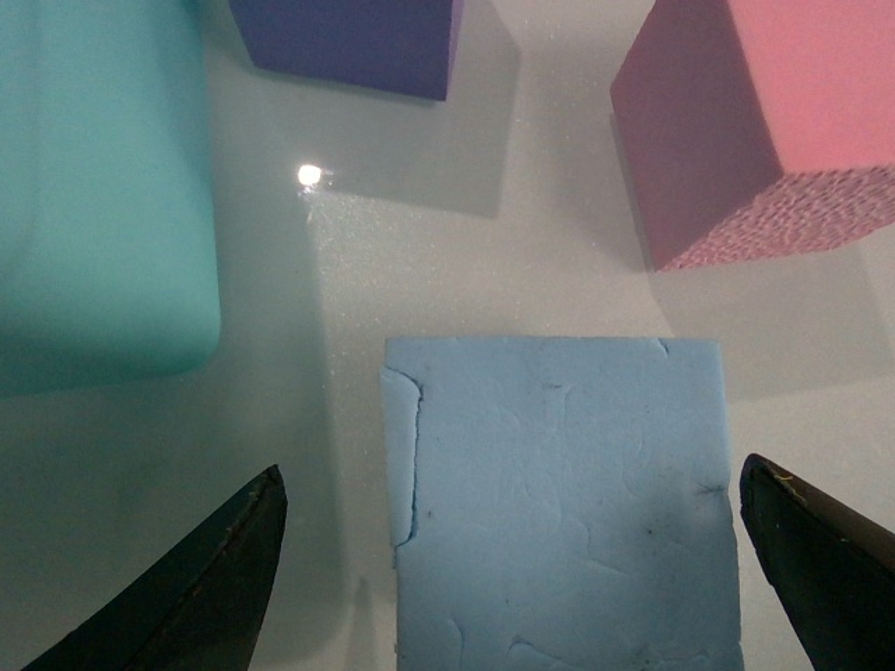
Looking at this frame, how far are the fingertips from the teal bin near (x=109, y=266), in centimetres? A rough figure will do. around 7 centimetres
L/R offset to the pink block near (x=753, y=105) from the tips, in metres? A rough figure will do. right by 0.05 metres
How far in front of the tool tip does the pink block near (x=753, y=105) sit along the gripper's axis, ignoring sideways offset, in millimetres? around 42 millimetres
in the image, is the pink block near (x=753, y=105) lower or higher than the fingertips higher
